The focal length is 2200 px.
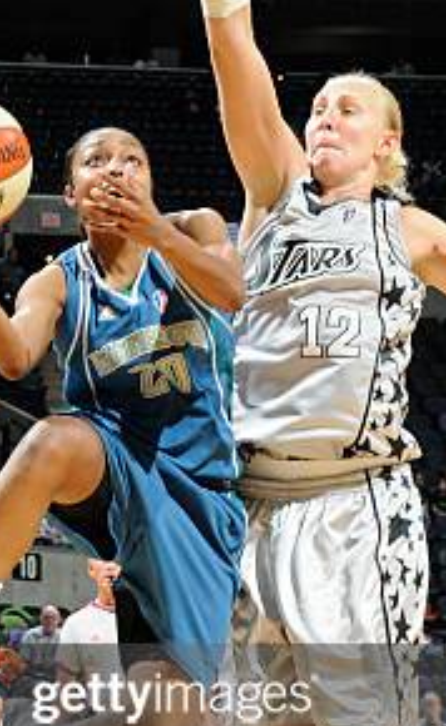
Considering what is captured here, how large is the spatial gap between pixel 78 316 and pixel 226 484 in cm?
56

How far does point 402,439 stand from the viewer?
4.85m

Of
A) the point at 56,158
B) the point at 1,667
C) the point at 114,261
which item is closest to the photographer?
the point at 114,261

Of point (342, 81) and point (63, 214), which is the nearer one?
point (342, 81)

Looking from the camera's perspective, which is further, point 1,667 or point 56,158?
point 56,158

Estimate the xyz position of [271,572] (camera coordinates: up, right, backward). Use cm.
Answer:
(-45, 10, -469)

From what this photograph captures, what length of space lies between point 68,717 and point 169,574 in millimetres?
4892

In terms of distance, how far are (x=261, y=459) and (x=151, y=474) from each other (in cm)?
59

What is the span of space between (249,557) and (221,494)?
0.68 m

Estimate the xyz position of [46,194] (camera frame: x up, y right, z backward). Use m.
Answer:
(2.16, -2.26, -28.23)

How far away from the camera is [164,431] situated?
17.7 feet

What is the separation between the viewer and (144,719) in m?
5.81

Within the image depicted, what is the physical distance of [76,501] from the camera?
5.22 metres

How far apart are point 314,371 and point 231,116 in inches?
22.9

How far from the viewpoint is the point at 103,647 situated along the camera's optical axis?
32.5 ft

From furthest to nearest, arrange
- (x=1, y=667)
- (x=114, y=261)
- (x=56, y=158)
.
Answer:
(x=56, y=158), (x=1, y=667), (x=114, y=261)

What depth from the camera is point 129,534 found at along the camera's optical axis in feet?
17.4

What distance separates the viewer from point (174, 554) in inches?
207

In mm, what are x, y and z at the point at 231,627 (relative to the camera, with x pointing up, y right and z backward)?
(-577, 19, -4802)

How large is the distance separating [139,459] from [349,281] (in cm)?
84

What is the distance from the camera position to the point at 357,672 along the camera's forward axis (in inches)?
182

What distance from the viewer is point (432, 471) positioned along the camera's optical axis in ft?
79.3

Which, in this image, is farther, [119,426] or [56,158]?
[56,158]
